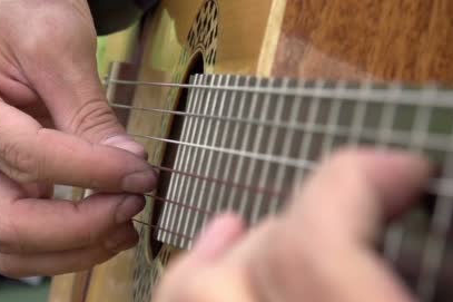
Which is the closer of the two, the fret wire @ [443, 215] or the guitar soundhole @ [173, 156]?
The fret wire.

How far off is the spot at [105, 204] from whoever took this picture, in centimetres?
53.1 centimetres.

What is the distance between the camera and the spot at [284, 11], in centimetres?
47.2 centimetres.

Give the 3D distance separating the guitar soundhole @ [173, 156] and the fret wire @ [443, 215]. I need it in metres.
0.228 metres.

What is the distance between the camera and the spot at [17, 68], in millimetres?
586 millimetres.

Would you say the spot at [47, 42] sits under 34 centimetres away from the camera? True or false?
False.

